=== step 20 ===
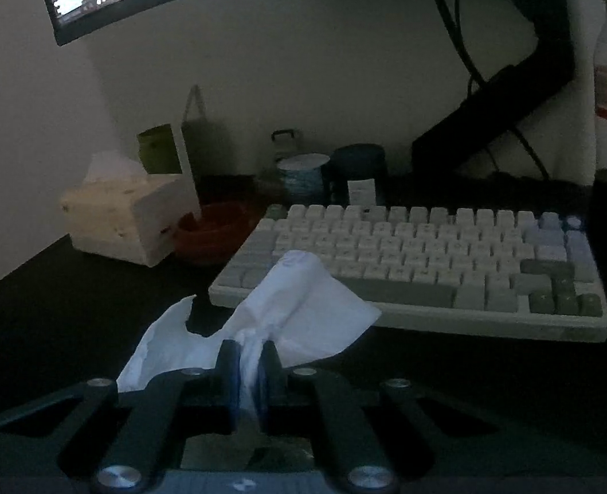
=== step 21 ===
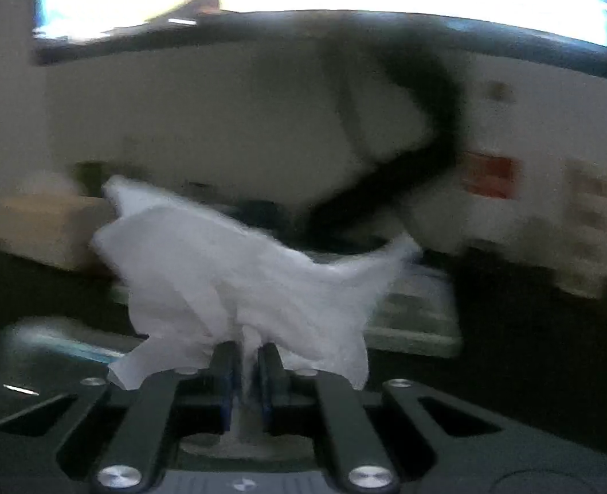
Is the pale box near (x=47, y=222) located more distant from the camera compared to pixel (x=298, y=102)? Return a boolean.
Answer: false
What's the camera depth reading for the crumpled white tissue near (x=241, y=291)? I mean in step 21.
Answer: 0.142 m
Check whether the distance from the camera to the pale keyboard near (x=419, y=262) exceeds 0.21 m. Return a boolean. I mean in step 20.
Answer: true
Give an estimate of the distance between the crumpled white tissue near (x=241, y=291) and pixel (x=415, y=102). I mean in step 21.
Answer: 0.502 m
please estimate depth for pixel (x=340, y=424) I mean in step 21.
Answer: 0.073 m
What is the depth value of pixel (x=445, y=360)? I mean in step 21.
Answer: 0.324 m
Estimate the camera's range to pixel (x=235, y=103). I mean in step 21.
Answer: 0.623 m
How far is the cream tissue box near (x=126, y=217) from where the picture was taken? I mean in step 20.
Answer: 0.397 m
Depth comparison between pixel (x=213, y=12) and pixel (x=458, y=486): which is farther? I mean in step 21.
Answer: pixel (x=213, y=12)
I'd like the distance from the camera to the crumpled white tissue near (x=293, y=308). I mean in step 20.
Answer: 0.152 m
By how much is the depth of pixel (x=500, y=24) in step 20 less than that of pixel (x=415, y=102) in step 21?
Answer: 0.154 m
